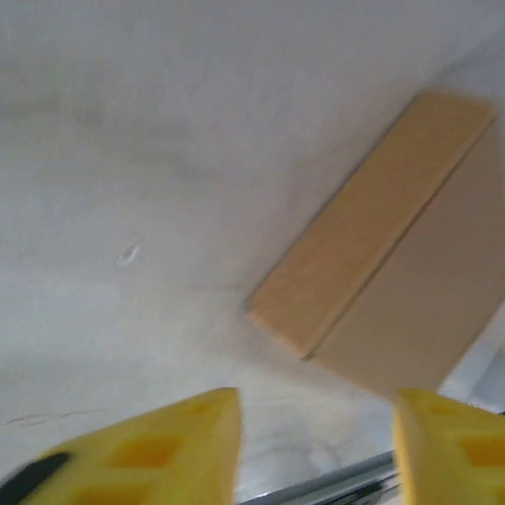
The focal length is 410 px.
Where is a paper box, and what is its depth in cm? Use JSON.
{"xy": [395, 253], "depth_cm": 17.9}
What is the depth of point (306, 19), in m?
0.146
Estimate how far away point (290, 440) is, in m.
0.295
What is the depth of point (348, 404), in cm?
33.3
